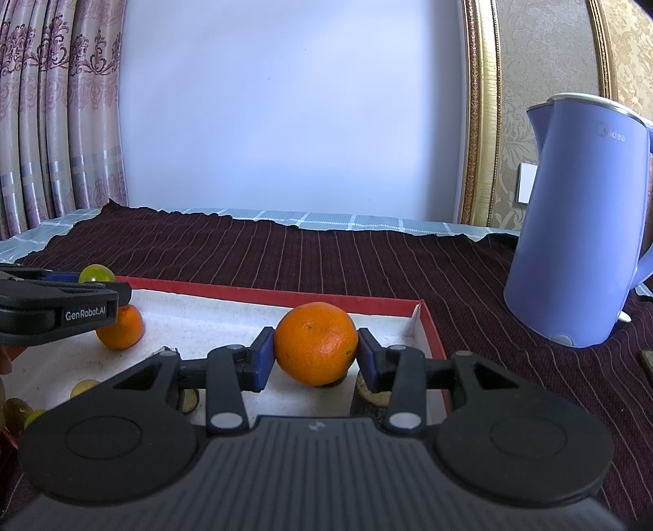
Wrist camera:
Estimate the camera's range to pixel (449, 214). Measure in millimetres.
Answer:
~738mm
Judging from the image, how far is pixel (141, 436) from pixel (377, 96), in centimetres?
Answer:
~80.0cm
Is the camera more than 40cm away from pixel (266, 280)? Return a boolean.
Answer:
false
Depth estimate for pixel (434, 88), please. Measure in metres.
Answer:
~0.624m
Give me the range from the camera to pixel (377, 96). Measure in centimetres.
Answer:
~67.9cm
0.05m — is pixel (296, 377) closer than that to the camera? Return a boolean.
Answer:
false
